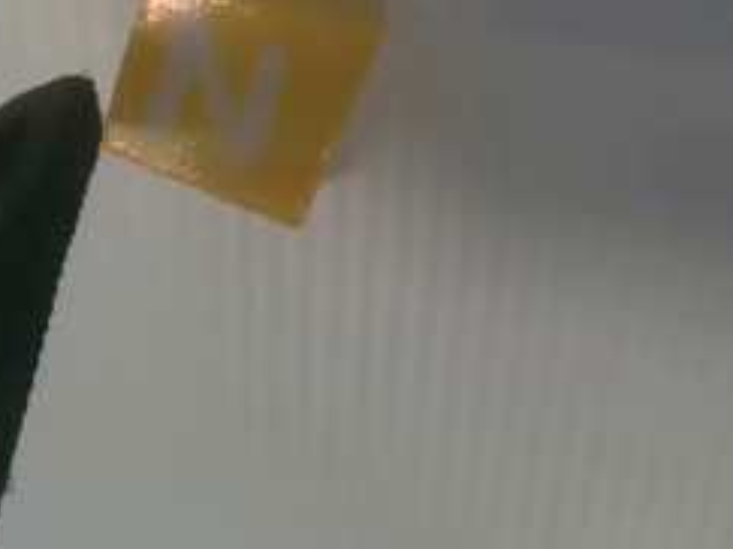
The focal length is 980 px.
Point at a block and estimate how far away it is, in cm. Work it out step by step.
Position in the image: (251, 43)
Endpoints: (134, 33), (346, 120)
Apparent size = sqrt((346 - 134)**2 + (120 - 33)**2) = 229 px
Real size ~ 2.9 cm
Distance from the camera = focal length * real size / apparent size = 980 * 2.9 / 229 = 12.4 cm
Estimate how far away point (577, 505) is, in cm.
16.5
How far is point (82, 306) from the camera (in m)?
0.161
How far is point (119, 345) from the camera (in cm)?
16.3
